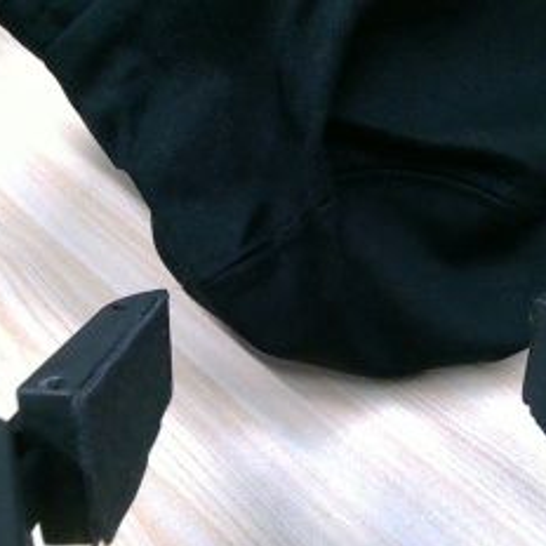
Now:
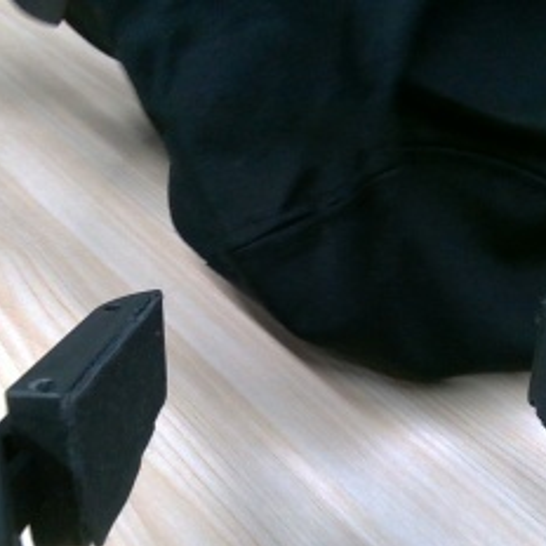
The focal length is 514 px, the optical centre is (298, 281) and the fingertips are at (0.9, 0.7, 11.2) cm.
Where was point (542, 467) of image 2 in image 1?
[507, 449]
